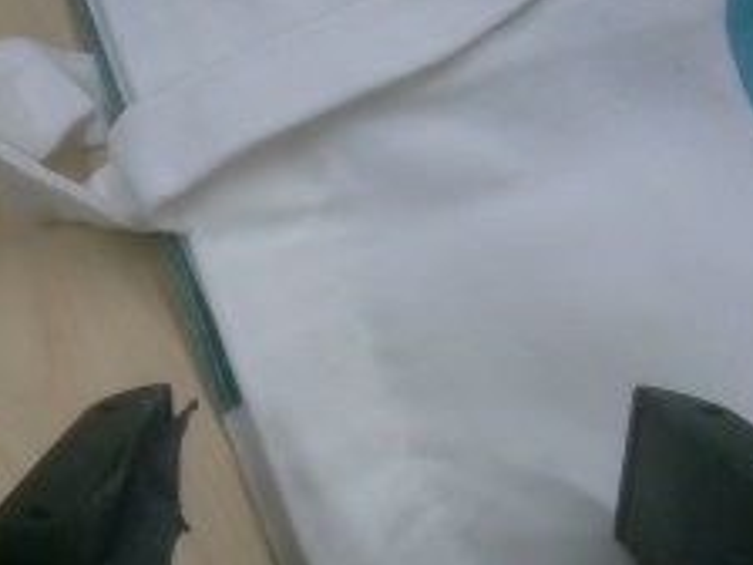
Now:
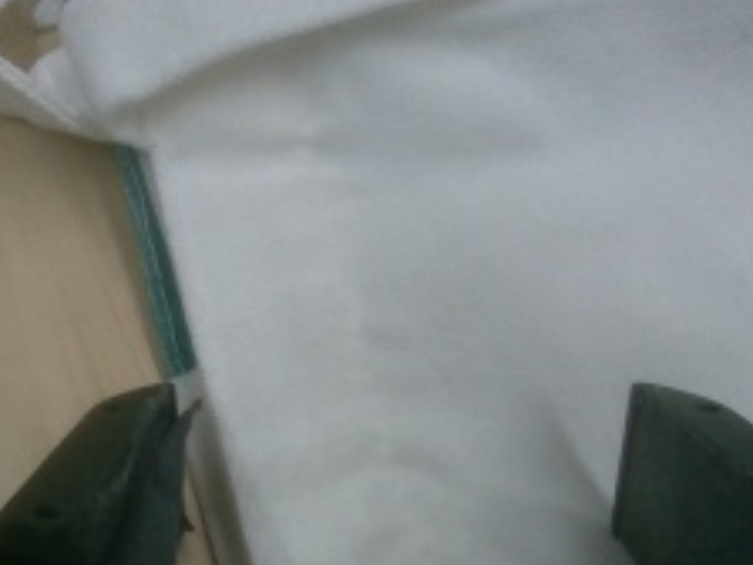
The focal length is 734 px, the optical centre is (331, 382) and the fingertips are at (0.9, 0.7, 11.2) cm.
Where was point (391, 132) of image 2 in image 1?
[384, 186]
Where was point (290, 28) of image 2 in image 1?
[290, 120]
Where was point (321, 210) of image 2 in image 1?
[331, 261]
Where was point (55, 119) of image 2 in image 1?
[110, 220]
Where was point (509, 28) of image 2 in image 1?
[473, 92]
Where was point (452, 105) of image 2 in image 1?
[433, 156]
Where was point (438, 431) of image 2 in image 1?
[446, 424]
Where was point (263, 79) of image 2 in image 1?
[273, 163]
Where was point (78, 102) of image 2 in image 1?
[127, 203]
